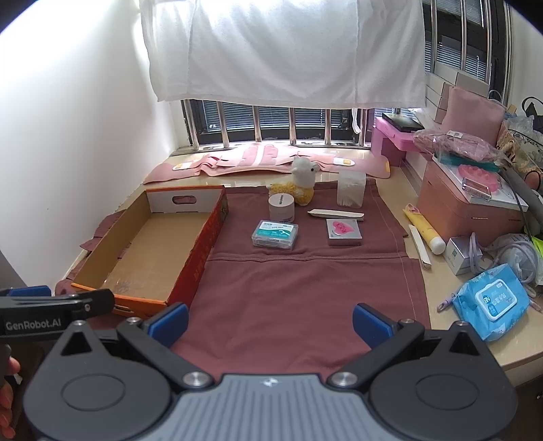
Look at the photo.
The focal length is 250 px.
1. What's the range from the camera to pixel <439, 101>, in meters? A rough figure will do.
It's about 0.55 meters away.
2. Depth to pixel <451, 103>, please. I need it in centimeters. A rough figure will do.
49 centimeters, roughly.
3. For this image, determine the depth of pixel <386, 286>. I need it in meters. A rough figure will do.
Around 0.40 meters.
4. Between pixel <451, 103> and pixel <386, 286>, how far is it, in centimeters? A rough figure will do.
Around 57 centimeters, point to point.
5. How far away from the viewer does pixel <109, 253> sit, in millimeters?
The camera is 468 millimeters from pixel <109, 253>.
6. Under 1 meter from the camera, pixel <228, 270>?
Yes.
